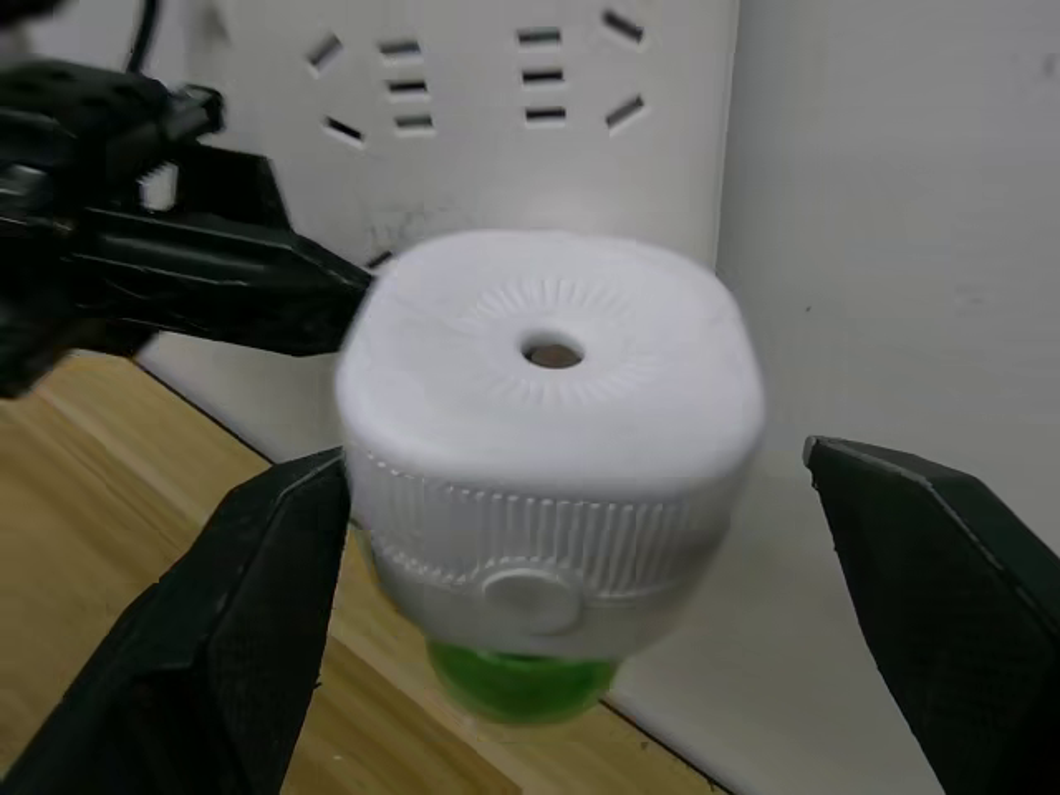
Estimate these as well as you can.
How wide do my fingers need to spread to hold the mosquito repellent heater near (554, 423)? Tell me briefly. To fit around the mosquito repellent heater near (554, 423), the fingers should spread 5.2cm.
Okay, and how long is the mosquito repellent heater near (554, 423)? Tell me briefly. The estimated length of the mosquito repellent heater near (554, 423) is 7.9cm.
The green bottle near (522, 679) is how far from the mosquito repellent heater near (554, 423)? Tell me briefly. Between the mosquito repellent heater near (554, 423) and the green bottle near (522, 679), the distance is 4.9cm.
